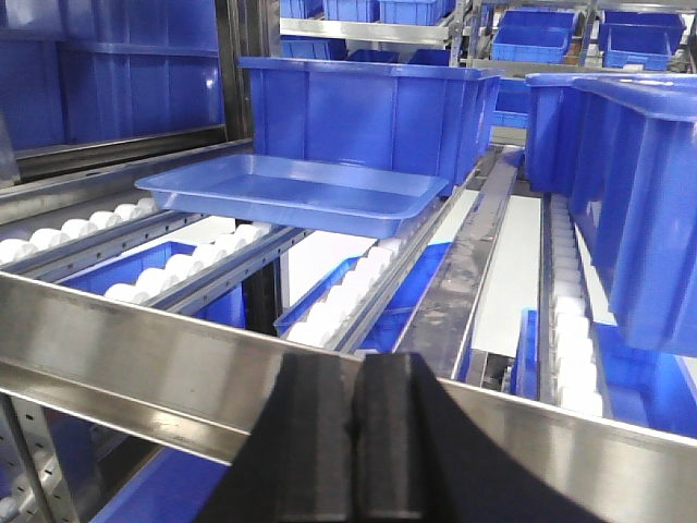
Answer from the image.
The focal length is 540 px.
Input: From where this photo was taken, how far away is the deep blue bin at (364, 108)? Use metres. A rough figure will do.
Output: Around 0.76 m.
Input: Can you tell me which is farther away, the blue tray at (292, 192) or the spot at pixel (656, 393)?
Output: The spot at pixel (656, 393).
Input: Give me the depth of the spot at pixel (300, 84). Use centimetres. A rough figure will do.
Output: Around 78 cm.
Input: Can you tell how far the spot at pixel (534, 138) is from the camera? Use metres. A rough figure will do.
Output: Around 0.80 m.
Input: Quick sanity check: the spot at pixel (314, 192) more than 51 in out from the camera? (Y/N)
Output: N.
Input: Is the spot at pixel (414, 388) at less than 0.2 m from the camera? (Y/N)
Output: Y.
